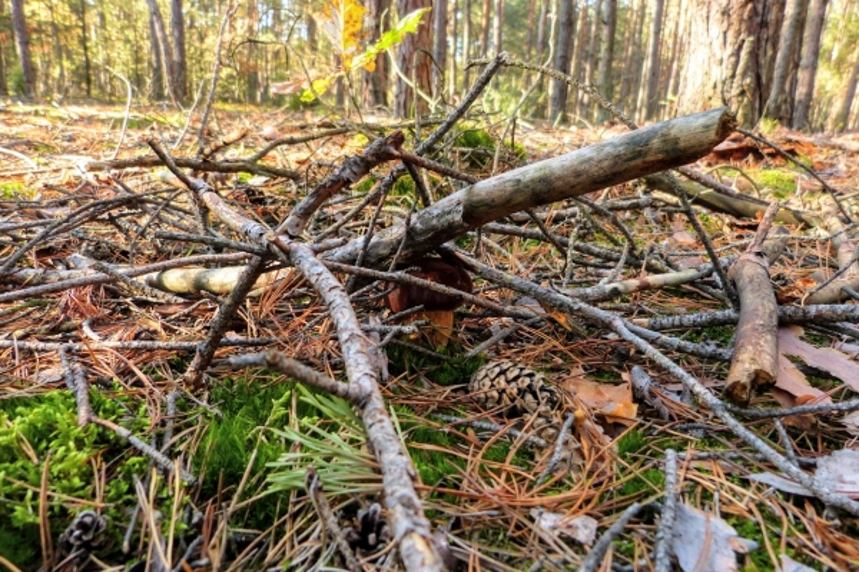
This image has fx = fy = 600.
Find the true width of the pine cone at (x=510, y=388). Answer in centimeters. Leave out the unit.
3.3
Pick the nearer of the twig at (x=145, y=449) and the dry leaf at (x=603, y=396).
twig
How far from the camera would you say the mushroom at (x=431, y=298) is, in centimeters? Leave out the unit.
41.1
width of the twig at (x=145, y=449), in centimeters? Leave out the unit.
0.6
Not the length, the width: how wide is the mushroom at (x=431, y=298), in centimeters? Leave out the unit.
5.7
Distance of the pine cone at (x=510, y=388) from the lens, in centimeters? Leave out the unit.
37.0
